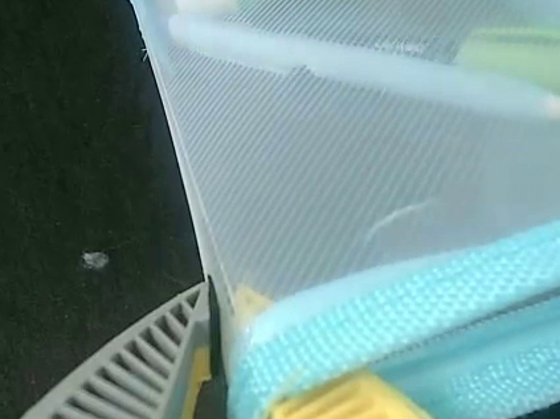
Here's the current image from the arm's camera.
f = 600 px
What's the depth of pixel (60, 287) in this frame?
Answer: around 30.5 cm
Find the distance between pixel (36, 36) and the camera.
Answer: around 31.5 cm
Distance of pixel (11, 278) from the lens?
Answer: around 31.1 cm
Distance between pixel (11, 278) and pixel (117, 164) please
Answer: around 8.1 cm
Next, the distance between pixel (82, 173) and pixel (36, 36).
Answer: around 7.6 cm
Any idea how far pixel (60, 287) is from pixel (106, 9)?
Answer: around 14.2 cm
Tell me the distance between the camera and pixel (58, 120).
Answer: around 31.0 cm
Tell me the distance from the viewpoint to pixel (82, 173).
Answer: around 30.6 cm
